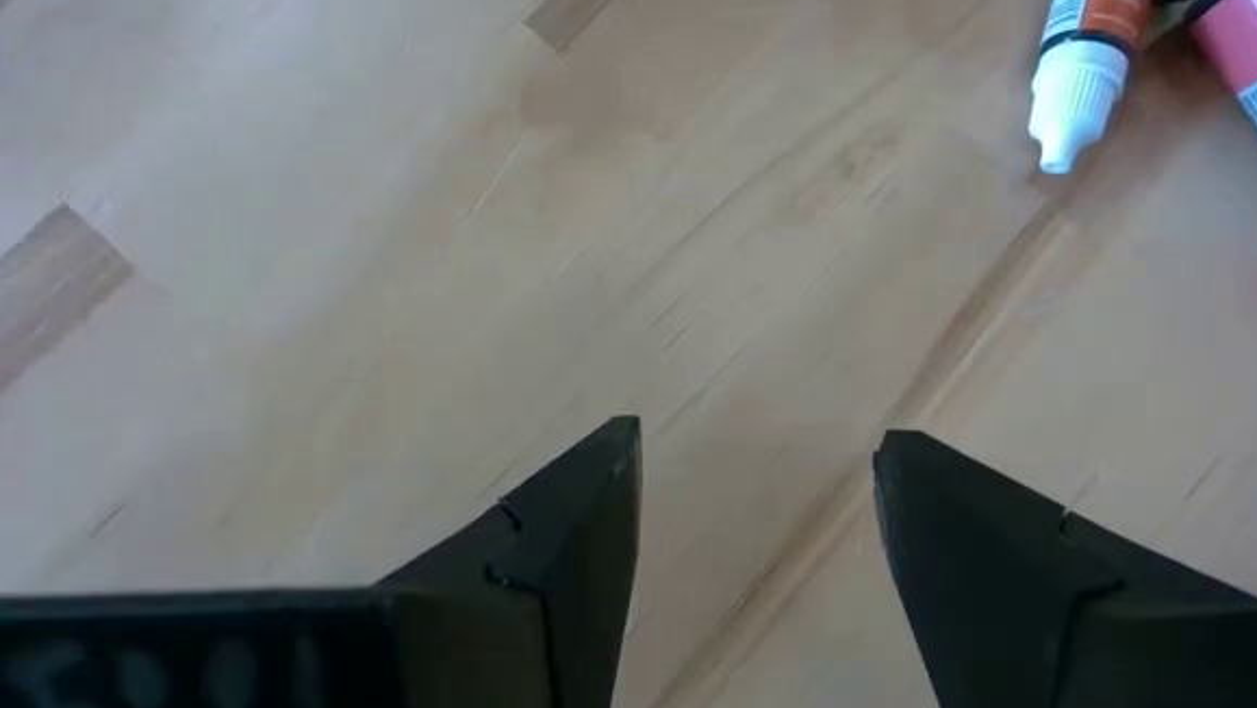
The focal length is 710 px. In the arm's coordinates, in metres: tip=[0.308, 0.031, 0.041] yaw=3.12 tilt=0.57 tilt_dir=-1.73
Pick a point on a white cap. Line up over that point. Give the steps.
White cap: pixel (1082, 68)
Where the gripper would land: (734, 459)
Gap right in the picture ~ 0.070 m
Gap up in the picture ~ 0.079 m
Picture right, in the arm's axes = (cos(yaw), sin(yaw)) = (cos(3.12), sin(3.12)) = (-1.000, 0.022)
Picture up, in the arm's axes = (-sin(yaw), cos(yaw)) = (-0.022, -1.000)
Move = gap right * picture right + gap up * picture up = 0.070 * (-1.000, 0.022) + 0.079 * (-0.022, -1.000) = (-0.072, -0.077) m
Target = tip + move = (0.308, 0.031) + (-0.072, -0.077) = (0.236, -0.046) m
Distance to move = sqrt((-0.072)**2 + (-0.077)**2) = 0.105 m
Already lined up (within 0.02 m)? 0.105 >= 0.02, so no
